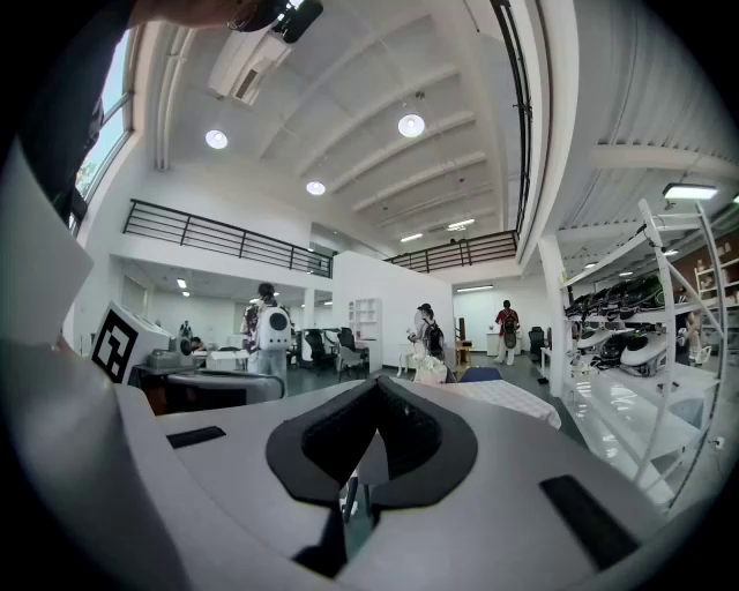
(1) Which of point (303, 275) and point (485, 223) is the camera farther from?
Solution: point (485, 223)
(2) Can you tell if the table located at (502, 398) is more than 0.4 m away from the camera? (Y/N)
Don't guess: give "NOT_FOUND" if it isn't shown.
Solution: Y
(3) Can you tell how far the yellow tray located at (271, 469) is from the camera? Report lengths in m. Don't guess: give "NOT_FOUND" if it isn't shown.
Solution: NOT_FOUND
